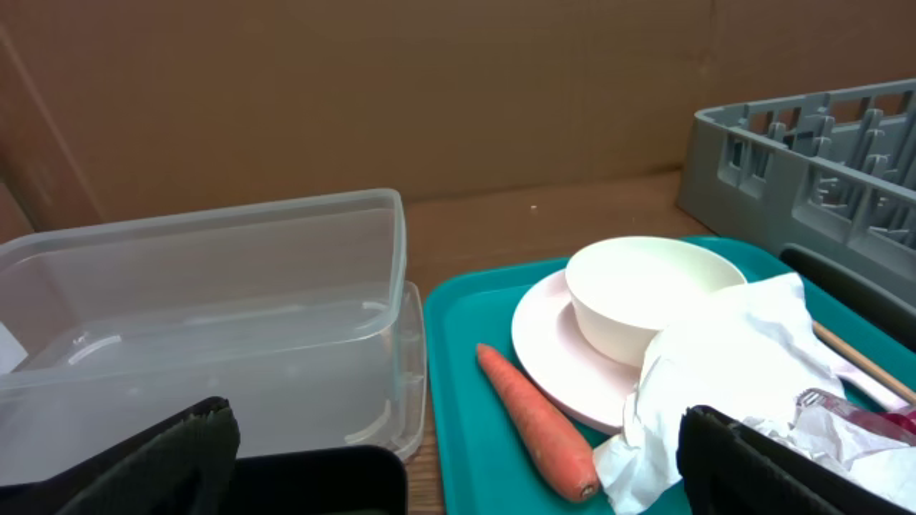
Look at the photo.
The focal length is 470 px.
To shove the white bowl at (637, 276) toward the middle of the image, which side of it do you press on, left or right?
Right.

After spinning the image half a turn, is the white bowl at (637, 276) on the right-hand side?
No.

